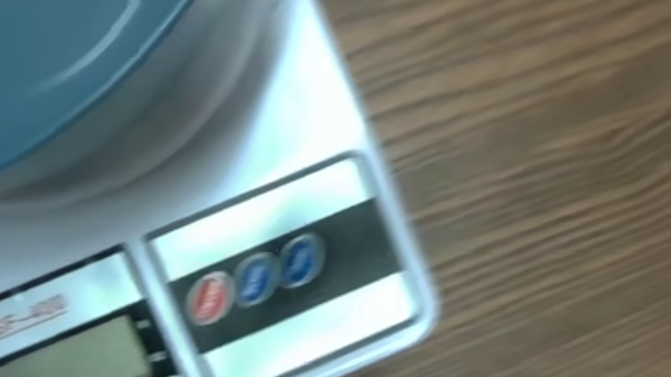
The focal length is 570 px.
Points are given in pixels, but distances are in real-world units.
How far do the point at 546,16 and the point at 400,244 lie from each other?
98 mm

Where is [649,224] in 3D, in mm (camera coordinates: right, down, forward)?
(108, 13, 193)

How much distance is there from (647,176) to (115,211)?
0.17 m

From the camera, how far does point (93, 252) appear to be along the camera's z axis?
0.528ft

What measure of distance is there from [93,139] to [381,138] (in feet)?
0.29

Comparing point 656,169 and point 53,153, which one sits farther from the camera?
point 656,169

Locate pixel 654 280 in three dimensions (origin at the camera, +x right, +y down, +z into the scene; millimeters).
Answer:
(109, 32, 191)

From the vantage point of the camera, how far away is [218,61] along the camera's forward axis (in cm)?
16.5

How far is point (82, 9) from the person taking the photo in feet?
0.51

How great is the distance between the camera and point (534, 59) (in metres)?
0.20

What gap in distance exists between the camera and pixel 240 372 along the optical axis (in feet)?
0.54

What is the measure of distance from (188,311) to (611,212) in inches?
5.65

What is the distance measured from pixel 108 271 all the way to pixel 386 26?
120mm

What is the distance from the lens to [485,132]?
194 mm

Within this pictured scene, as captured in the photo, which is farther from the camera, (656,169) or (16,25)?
(656,169)

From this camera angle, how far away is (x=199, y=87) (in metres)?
0.16

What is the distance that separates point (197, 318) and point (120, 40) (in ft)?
0.26

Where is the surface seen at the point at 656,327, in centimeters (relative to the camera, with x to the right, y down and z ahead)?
(11.0, 4.8, 18.9)

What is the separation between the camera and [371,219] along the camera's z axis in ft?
0.55

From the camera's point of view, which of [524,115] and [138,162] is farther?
[524,115]

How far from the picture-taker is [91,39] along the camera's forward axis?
6.03 inches
